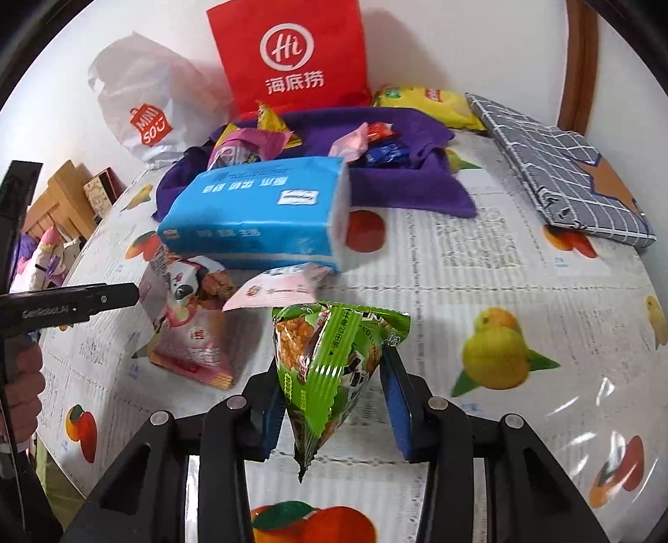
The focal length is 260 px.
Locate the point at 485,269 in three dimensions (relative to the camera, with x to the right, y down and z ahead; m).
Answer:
(0.122, -0.003, 0.186)

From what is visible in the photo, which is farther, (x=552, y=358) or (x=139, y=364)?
(x=139, y=364)

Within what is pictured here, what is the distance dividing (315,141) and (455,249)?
0.261 meters

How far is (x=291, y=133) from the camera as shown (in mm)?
309

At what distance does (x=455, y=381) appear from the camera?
138 millimetres

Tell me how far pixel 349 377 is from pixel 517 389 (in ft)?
0.411

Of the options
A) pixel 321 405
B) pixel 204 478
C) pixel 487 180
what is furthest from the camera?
pixel 487 180

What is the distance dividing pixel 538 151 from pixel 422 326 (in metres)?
0.340

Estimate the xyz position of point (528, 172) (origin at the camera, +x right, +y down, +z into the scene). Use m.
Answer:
(0.216, -0.115, 0.219)

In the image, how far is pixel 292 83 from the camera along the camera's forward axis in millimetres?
333

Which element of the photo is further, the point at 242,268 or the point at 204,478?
the point at 242,268

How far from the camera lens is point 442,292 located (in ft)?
0.590

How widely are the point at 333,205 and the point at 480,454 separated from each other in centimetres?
15.7

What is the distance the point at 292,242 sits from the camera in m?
0.176

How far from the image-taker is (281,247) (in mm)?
182

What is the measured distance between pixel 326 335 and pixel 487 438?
0.064m

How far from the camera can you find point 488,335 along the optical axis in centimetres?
15.3

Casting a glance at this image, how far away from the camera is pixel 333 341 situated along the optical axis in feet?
0.281

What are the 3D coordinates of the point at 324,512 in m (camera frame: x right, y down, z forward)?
(-0.006, 0.134, 0.100)

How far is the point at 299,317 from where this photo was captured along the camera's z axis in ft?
0.311

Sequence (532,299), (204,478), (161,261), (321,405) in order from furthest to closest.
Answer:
(161,261) → (532,299) → (321,405) → (204,478)

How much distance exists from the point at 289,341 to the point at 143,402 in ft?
0.537

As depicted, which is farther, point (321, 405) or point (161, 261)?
point (161, 261)
